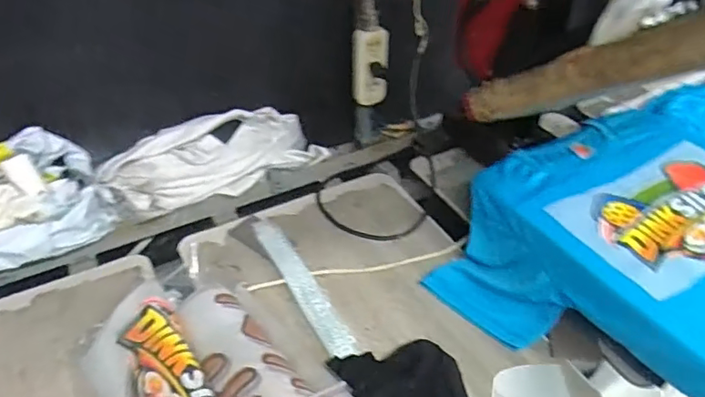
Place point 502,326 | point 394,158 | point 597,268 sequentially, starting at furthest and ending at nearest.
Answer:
point 394,158 → point 502,326 → point 597,268

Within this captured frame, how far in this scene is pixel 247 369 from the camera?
0.61m

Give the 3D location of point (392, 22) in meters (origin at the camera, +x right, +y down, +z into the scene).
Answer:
(0.073, -0.326, 0.995)

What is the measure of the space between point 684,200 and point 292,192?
646mm

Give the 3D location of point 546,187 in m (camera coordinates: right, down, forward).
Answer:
(0.292, -0.017, 0.812)

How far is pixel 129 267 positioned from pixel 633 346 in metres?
0.74

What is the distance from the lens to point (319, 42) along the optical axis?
3.909 ft

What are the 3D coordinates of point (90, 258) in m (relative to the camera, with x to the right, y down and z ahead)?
(-0.447, 0.102, 0.918)

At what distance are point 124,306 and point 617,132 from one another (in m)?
0.83

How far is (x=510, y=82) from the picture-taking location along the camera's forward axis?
2.280 ft

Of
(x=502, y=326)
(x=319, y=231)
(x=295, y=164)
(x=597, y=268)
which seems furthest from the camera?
(x=295, y=164)

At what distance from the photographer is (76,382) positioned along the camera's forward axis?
27.15 inches

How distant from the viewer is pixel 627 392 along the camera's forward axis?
1540 mm

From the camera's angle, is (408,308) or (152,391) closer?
(152,391)

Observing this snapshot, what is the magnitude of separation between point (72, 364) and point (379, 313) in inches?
16.45

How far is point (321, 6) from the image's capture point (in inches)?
45.74

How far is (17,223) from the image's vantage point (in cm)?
80.2

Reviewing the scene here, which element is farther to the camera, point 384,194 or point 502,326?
point 384,194

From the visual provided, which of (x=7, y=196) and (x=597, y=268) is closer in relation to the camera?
(x=597, y=268)

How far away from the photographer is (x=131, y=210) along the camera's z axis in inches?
37.03

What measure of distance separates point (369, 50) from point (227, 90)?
0.37 metres

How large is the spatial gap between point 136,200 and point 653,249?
80.7 cm

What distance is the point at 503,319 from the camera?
78.2cm
